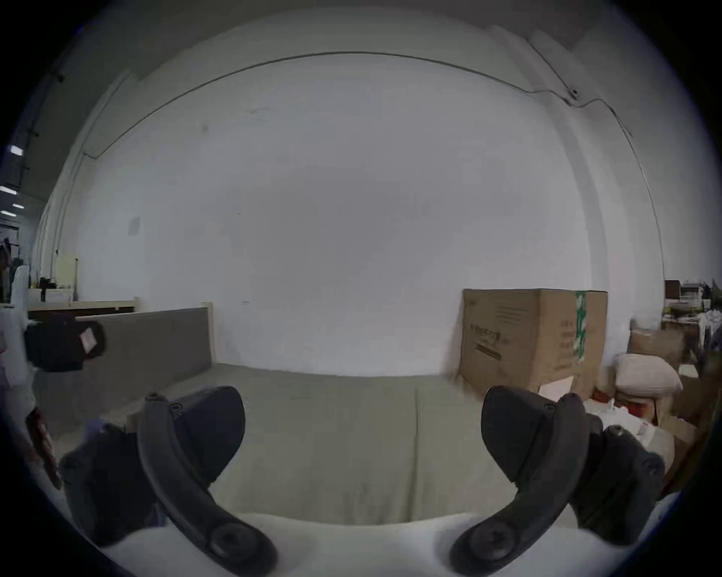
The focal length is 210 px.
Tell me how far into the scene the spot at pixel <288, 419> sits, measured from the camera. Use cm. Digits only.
64.9
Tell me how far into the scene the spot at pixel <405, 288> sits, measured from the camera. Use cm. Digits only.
114.6
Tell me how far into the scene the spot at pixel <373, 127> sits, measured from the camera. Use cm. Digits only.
114.5
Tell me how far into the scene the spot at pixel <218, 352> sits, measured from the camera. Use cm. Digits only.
113.2
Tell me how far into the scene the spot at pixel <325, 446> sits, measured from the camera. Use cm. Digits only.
52.1
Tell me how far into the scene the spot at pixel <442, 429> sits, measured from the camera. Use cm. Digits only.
59.4
